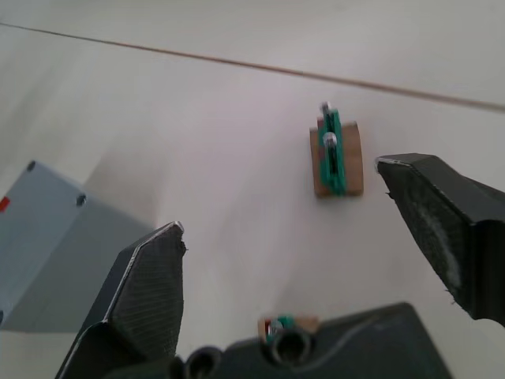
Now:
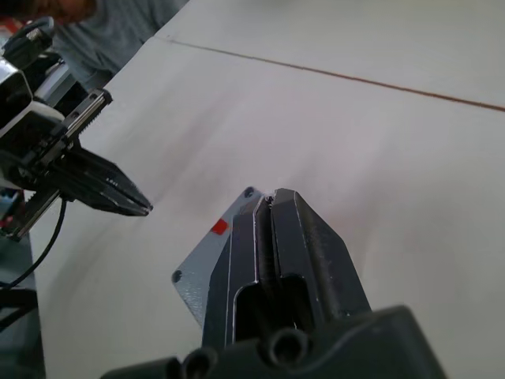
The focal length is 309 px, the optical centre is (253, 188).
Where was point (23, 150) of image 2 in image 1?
out of view
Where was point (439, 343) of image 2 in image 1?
[227, 239]
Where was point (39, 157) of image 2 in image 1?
out of view
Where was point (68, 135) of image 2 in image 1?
out of view
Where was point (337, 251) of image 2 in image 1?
on the gripper
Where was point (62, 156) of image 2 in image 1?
out of view
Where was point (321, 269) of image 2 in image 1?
on the gripper
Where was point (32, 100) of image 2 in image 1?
out of view
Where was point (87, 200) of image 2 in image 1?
out of view
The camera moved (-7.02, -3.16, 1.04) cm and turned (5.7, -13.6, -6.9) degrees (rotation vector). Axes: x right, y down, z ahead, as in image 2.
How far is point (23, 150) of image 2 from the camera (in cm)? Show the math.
Match in image 1: out of view, so can't triangulate
Depth ≈ 19.3 cm
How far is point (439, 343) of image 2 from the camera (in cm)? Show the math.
Match in image 1: (227, 239)
Lens distortion: small
Corrected for the turn = (227, 239) rotated by (-5.7, 13.6, 6.9) degrees = (293, 273)
Shift in x = 293 − 439 = -146 px
Pixels from centre = 293 − 253 = 40 px
Depth = (focal length × move right − pixels from centre × move ahead) / shift = (309 × (-7.02) − 40 × 1.04) / (-146) = (-2169.18 − 41.6) / (-146) = -2210.78 / (-146) = 15.1 cm
